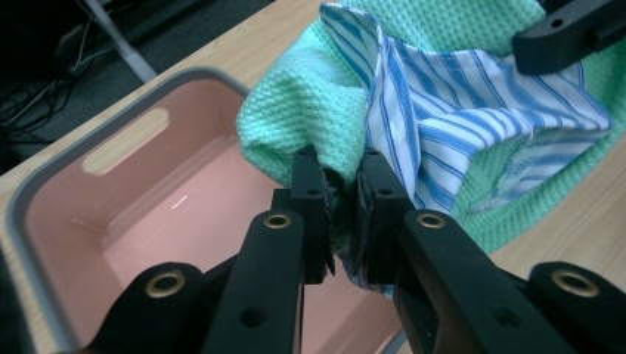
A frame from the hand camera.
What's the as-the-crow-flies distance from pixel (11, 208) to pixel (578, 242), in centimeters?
43.2 centimeters
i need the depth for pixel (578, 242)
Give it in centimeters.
25.3 centimeters
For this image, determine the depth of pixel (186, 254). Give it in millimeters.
288 millimeters
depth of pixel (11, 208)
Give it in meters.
0.231 meters
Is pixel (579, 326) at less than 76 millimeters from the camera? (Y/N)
Y
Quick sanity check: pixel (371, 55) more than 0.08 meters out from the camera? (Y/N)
Y
